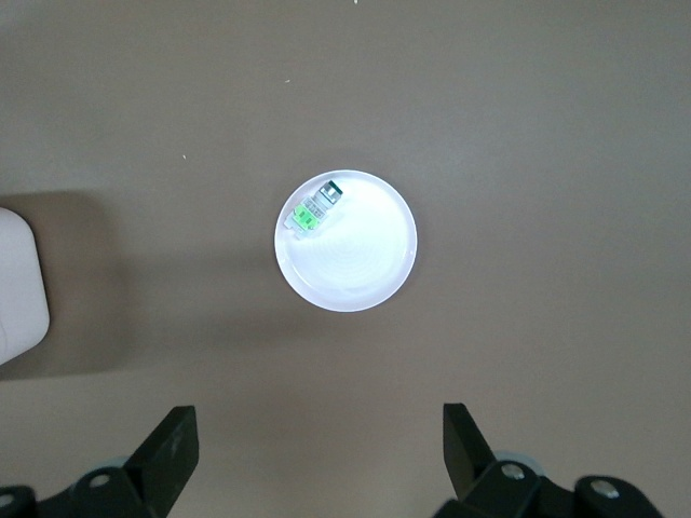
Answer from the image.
### Distance, please: fingertips to the pink plate at x=373, y=275.
[A] 22.3 inches
[B] 15.8 inches
[B]

